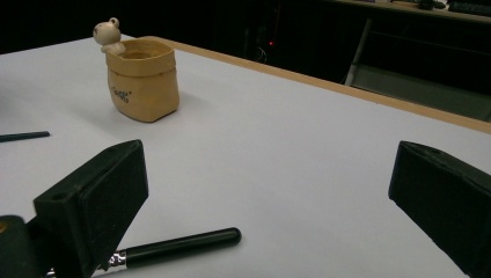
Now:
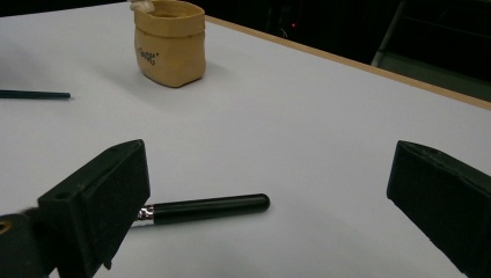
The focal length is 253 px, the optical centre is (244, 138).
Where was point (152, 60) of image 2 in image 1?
[125, 98]
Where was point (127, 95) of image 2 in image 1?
[102, 134]
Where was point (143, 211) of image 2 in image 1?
[115, 255]
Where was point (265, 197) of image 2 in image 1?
[237, 231]
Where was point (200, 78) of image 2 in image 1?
[175, 110]
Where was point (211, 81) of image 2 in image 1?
[186, 113]
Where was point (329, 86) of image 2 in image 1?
[300, 109]
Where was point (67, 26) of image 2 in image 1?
[42, 65]
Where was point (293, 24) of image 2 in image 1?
[271, 43]
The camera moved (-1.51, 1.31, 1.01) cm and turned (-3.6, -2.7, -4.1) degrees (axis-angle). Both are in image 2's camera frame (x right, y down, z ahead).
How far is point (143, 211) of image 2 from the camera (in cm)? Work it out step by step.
Match in image 1: (115, 255)
Lens distortion: small
Corrected for the turn = (115, 255) rotated by (3.6, 2.7, 4.1) degrees = (126, 225)
Shift in x = 126 - 143 = -17 px
Pixels from centre = 126 - 244 = -118 px
Depth = (focal length · move right - pixels from centre · move ahead) / shift = (253 · (-1.51) - (-118) · 1.01) / (-17) = (-382.03 - (-119.18)) / (-17) = -262.85 / (-17) = 15.5 cm
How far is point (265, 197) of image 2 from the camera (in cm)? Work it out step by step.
Match in image 1: (237, 231)
Lens distortion: small
Corrected for the turn = (237, 231) rotated by (3.6, 2.7, 4.1) degrees = (243, 213)
Shift in x = 243 - 265 = -22 px
Pixels from centre = 243 - 244 = -1 px
Depth = (focal length · move right - pixels from centre · move ahead) / shift = (253 · (-1.51) - (-1) · 1.01) / (-22) = (-382.03 - (-1.01)) / (-22) = -381.02 / (-22) = 17.3 cm
